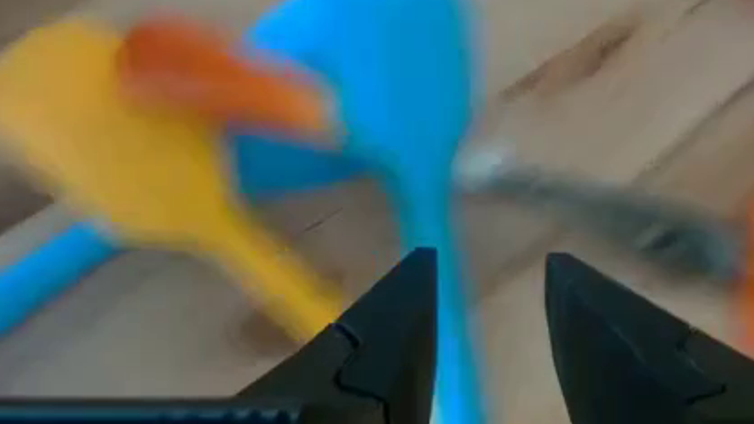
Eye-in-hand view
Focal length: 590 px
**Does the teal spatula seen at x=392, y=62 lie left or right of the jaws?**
left

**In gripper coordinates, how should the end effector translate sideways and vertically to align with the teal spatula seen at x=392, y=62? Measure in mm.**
left: 21mm, then up: 31mm

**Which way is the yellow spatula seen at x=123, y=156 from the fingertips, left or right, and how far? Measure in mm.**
left: 89mm

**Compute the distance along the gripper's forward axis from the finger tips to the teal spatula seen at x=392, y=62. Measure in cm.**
approx. 5.6cm

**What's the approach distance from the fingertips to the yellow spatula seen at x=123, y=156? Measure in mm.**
approx. 43mm

